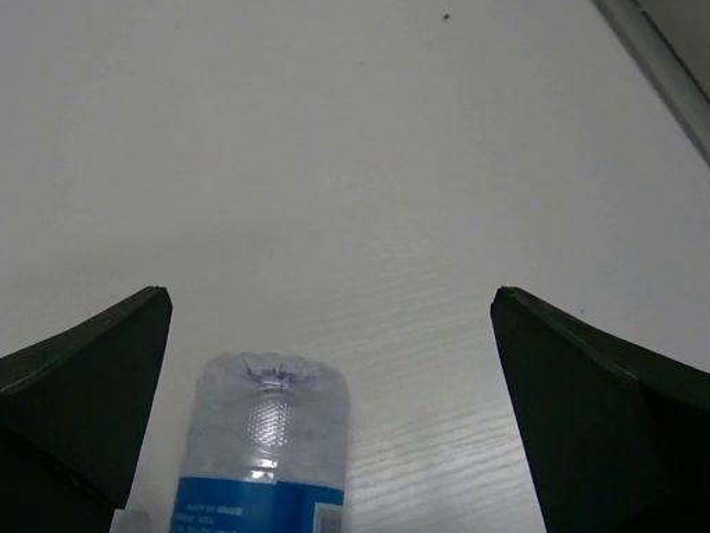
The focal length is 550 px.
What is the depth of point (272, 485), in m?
0.181
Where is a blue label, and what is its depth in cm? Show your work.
Pixel: (217, 512)
Edges: (174, 512), (340, 512)
Apparent size = 340 - 174 = 166 px
Real size: about 5.7 cm
Depth = focal length * real size / apparent size = 550 * 5.7 / 166 = 18.9 cm
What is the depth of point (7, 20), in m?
0.385
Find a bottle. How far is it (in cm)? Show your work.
Pixel: (266, 447)
Edges: (186, 448), (346, 461)
Apparent size = sqrt((346 - 186)^2 + (461 - 448)^2) = 161 px
Real size: about 5.8 cm
Depth = focal length * real size / apparent size = 550 * 5.8 / 161 = 19.8 cm
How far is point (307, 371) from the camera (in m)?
0.213
